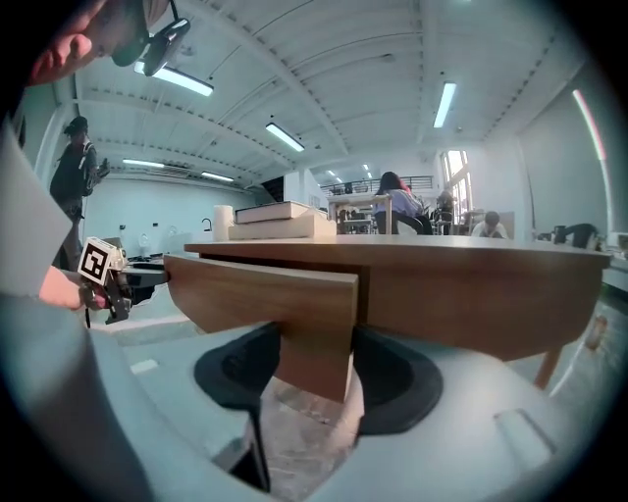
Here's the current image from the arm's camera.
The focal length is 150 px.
Find the distance between the point at 183,205 and the camera.
A) 12.8 feet B) 8.4 feet
=> A
Find the distance between the point at 336,141 and the camera.
A) 4.7 feet B) 10.3 feet C) 22.6 feet
=> B
Find the distance between the point at 390,181 and the camera.
A) 7.3 feet B) 12.6 feet C) 4.2 feet
=> C
Find the distance between the point at 303,201 and the camera.
A) 8.1 feet B) 15.1 feet
=> B
Find the distance between the point at 216,212 and the camera.
A) 1.3 feet B) 2.1 feet
=> A
Find the distance between the point at 326,259 and the camera. (in feet)
=> 0.4 feet
The point at 216,212 to the point at 336,141, how far?
A) 18.0 feet B) 8.9 feet C) 25.6 feet D) 12.7 feet
=> D
